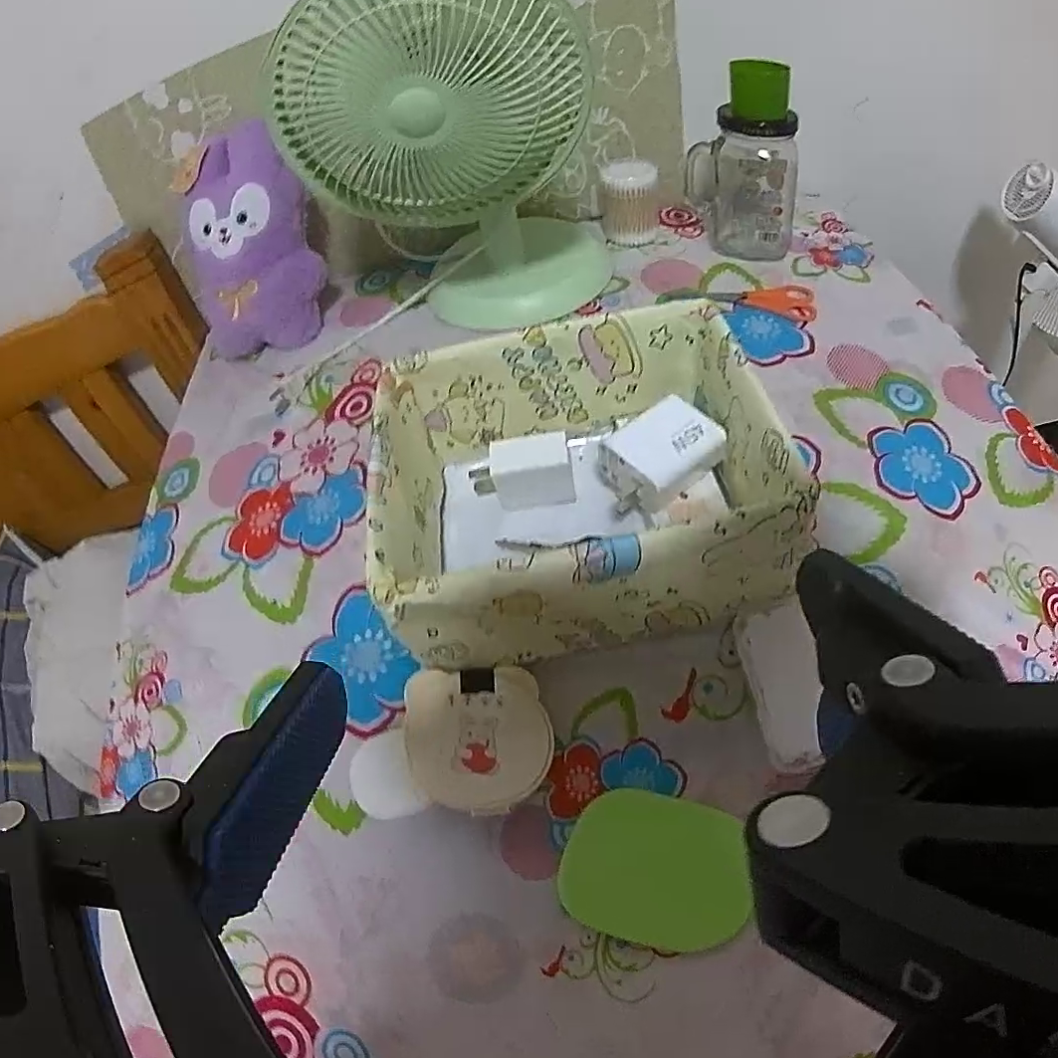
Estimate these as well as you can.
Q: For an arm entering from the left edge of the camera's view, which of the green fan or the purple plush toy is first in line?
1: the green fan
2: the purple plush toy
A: 2
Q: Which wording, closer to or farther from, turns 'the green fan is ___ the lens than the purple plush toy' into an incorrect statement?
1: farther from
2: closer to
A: 1
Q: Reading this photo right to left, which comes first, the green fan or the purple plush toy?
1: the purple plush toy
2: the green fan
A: 2
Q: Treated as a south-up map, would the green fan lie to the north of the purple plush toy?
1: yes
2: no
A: 2
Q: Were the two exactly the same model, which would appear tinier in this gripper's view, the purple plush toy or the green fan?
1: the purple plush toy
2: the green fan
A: 1
